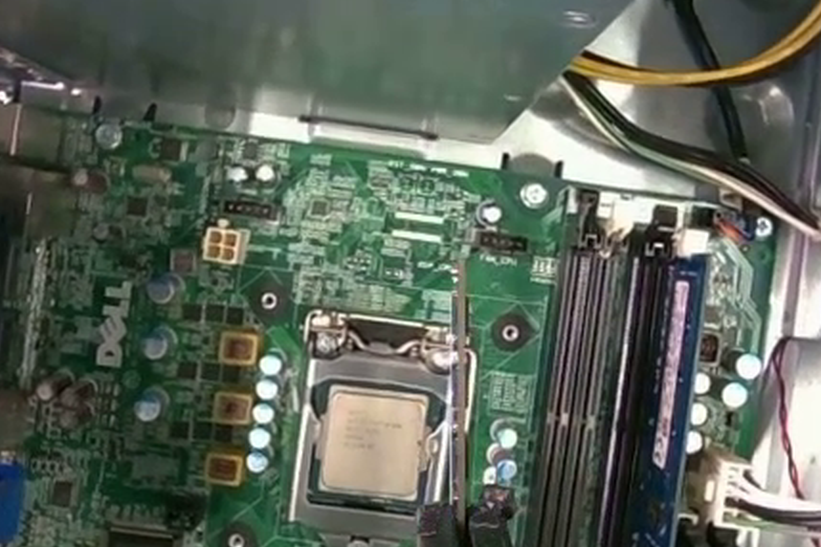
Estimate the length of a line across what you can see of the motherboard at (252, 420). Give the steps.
Real size ≈ 19.7 cm
Edge pixels: (6, 390), (681, 474)
Apparent size = √((681 − 6)² + (474 − 390)²) = 680 px
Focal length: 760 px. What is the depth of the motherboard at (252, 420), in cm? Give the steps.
Depth = focal length × real size ÷ apparent size = 760 × 19.7 ÷ 680 = 22.0 cm
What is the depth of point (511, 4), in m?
0.10
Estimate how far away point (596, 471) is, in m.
0.23
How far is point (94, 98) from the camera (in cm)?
24.1
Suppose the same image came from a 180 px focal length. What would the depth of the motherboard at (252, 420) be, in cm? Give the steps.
Depth = focal length × real size ÷ apparent size = 180 × 19.7 ÷ 680 = 5.2 cm
